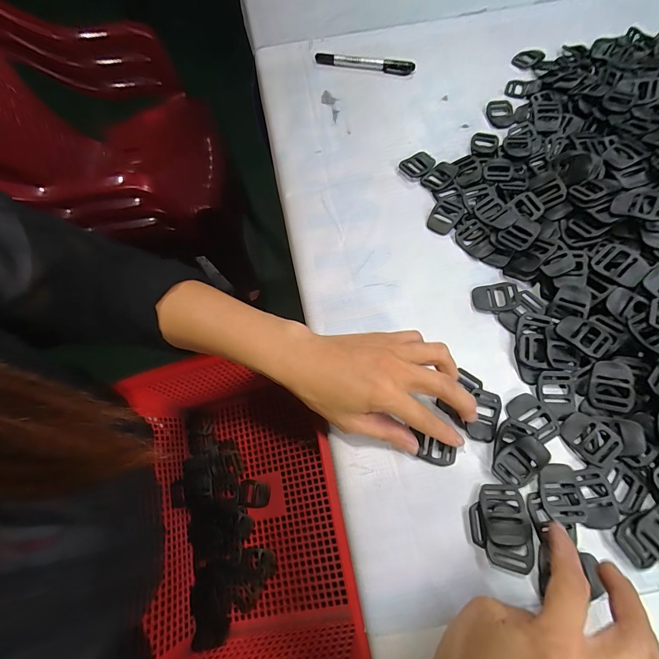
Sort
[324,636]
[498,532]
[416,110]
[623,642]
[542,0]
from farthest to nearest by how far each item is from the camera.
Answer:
1. [542,0]
2. [416,110]
3. [324,636]
4. [498,532]
5. [623,642]

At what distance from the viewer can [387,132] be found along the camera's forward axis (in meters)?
0.41

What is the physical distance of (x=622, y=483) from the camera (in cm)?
25.3

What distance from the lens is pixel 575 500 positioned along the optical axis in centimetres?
24.8

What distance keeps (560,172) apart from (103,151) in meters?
0.99

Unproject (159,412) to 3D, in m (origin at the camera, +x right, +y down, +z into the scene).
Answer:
(-0.216, 0.105, 0.433)

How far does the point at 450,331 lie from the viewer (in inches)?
12.24

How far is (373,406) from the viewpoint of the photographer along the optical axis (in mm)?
230

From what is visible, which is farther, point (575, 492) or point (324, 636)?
point (324, 636)

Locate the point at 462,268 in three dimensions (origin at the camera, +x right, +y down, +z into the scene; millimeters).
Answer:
(130, -60, 334)

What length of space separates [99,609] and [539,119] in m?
0.58

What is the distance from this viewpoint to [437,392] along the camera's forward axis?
0.790 feet

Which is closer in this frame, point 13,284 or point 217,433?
point 13,284

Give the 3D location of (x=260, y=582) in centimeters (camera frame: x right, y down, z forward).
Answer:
(-7.5, 27.6, 37.3)

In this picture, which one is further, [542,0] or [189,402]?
[542,0]

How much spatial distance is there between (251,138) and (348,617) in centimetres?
116.8

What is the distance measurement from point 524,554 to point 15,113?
3.983 ft

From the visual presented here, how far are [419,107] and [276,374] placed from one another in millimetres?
389

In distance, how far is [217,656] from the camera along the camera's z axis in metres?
0.34

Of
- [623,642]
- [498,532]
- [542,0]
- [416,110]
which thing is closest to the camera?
[623,642]

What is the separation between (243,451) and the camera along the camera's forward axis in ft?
1.39

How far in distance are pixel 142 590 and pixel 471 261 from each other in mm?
380

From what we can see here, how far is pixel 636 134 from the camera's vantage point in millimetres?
336
